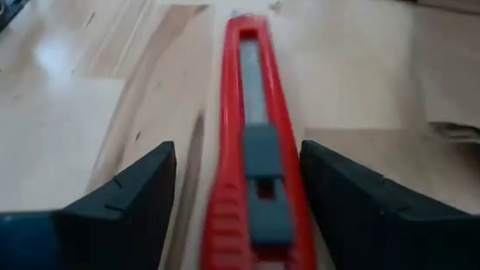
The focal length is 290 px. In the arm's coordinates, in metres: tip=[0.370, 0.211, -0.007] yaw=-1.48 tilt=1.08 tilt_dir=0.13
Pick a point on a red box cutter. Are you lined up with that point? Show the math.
Red box cutter: at (254, 156)
Where the gripper would land if it went straight down: (245, 161)
Offset right in the image ≈ 0.004 m
Offset up in the image ≈ -0.004 m
Image right, in the arm's axes = (cos(yaw), sin(yaw)) = (cos(-1.48), sin(-1.48)) = (0.091, -0.996)
Image up, in the arm's axes = (-sin(yaw), cos(yaw)) = (0.996, 0.091)
Move = offset right * image right + offset up * image up = 0.004 * (0.091, -0.996) + (-0.004) * (0.996, 0.091) = (-0.004, -0.004) m
Goal = tip + move = (0.370, 0.211) + (-0.004, -0.004) = (0.366, 0.207) m
Distance to move = sqrt((-0.004)^2 + (-0.004)^2) = 0.006 m
Lined up (within 0.02 m)? 0.006 < 0.02, so yes
